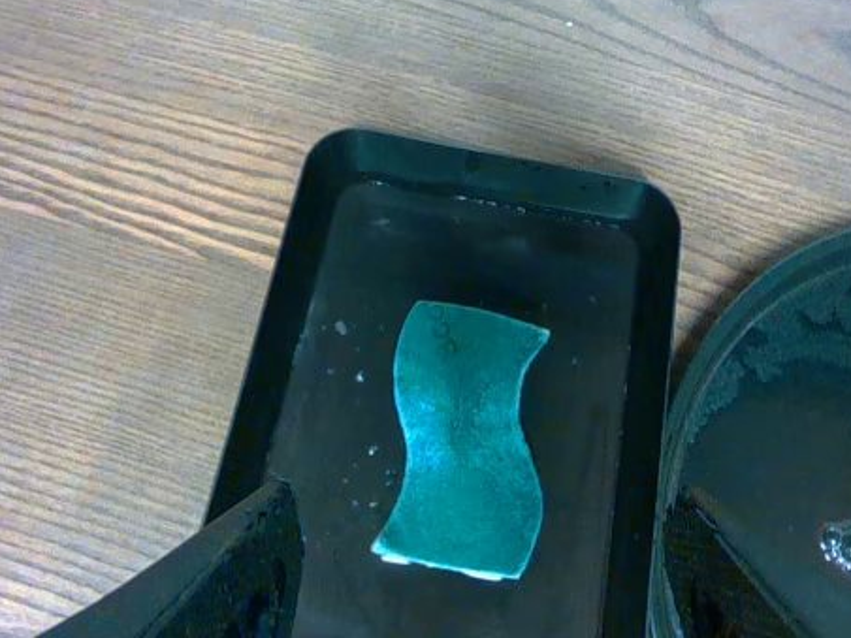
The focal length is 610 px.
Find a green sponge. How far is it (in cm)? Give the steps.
Position in the image: (465, 522)
Edge pixels: (452, 569), (484, 311)
Span in pixels = √((484 − 452)² + (569 − 311)²) = 260 px
Physical span ≈ 11.3 cm
Distance = focal length × physical span / span in pixels = 610 × 11.3 / 260 = 26.5 cm
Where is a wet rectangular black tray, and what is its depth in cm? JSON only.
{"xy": [537, 241], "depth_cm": 33.3}
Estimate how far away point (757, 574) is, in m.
0.067
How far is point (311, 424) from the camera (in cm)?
29.7
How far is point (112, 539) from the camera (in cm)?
27.8
